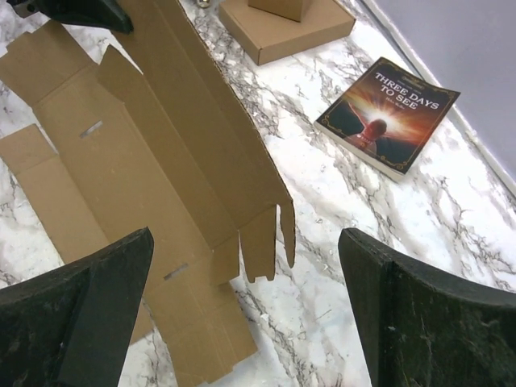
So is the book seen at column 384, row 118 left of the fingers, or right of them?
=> right
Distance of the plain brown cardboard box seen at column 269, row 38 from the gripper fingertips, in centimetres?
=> ~44 centimetres
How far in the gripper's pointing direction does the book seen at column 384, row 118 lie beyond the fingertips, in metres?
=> ~0.31 metres
